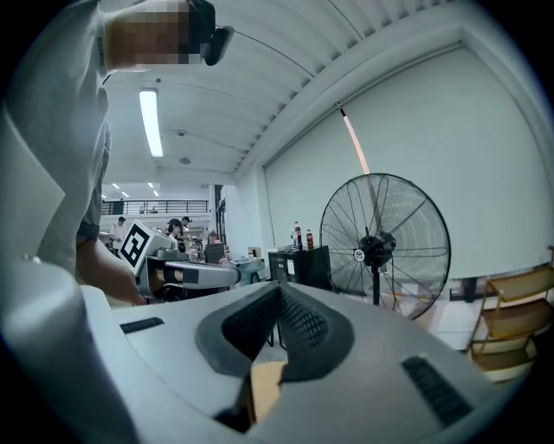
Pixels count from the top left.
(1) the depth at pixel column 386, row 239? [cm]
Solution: Its depth is about 50.8 centimetres.
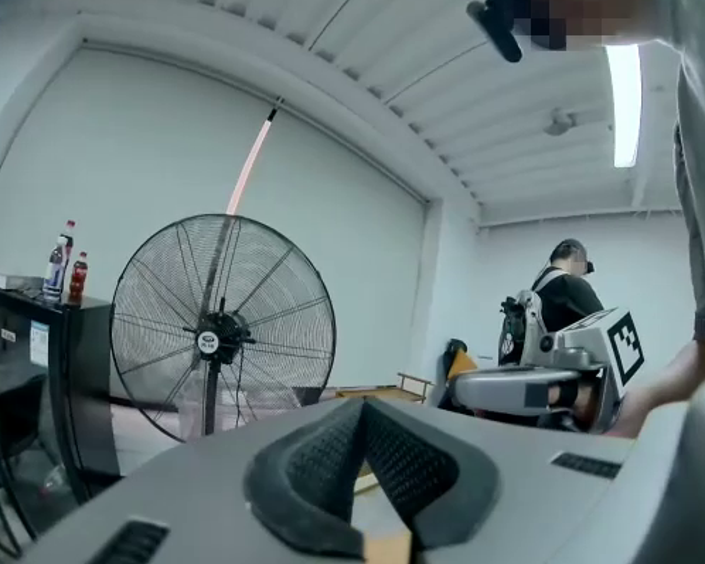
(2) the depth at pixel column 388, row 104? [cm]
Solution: Its depth is about 142.5 centimetres.
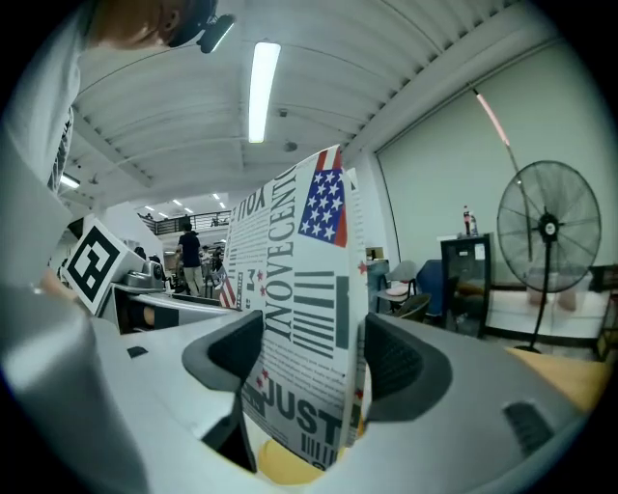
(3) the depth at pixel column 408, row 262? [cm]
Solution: Its depth is about 166.9 centimetres.
